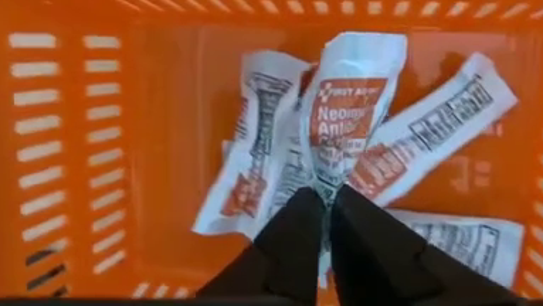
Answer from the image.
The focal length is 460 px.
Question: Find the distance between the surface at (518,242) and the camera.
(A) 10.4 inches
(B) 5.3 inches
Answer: (B)

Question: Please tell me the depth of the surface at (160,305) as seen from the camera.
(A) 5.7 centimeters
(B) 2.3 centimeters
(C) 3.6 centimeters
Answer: (C)

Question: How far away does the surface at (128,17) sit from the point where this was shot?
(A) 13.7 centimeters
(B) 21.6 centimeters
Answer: (A)

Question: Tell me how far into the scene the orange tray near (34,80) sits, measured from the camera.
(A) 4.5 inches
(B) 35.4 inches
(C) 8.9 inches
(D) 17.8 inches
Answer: (A)

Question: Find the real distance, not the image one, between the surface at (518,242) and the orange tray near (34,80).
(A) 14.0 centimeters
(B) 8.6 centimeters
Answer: (A)

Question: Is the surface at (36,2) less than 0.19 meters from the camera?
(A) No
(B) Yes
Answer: (B)

